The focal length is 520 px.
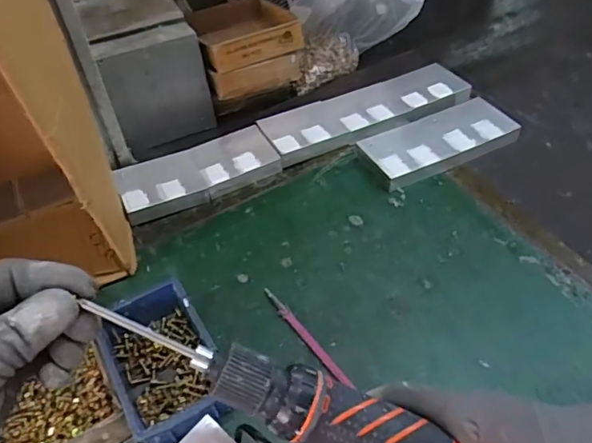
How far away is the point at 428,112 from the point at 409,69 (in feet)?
0.392

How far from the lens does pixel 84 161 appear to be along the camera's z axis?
0.496 meters

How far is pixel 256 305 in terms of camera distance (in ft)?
1.845

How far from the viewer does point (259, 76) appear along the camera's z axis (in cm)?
73.3

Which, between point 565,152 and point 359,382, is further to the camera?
point 565,152

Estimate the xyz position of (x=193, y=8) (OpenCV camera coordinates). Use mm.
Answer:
(-171, -355, 854)

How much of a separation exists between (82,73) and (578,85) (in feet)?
2.323

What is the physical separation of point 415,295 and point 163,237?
303 millimetres

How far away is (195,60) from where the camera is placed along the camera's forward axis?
27.74 inches

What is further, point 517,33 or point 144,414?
point 517,33

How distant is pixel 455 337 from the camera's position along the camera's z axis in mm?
521

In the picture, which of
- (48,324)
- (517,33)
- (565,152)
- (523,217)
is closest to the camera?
(48,324)

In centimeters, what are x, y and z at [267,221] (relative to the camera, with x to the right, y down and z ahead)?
(-3.5, 0.1, 64.1)

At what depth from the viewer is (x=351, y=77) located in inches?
32.96

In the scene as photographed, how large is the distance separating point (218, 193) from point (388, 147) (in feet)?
0.772

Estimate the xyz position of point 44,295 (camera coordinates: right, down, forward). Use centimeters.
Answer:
(-12.9, 3.8, 26.1)

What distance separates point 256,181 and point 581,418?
49.8cm

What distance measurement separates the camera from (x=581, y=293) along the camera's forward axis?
548 millimetres

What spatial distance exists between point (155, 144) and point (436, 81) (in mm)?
435

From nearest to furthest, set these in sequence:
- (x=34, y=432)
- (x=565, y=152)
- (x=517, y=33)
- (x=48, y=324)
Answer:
(x=48, y=324), (x=34, y=432), (x=565, y=152), (x=517, y=33)

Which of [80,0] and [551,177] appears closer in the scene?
[551,177]

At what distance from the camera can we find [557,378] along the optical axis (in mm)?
485

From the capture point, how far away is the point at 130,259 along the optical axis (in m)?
0.587
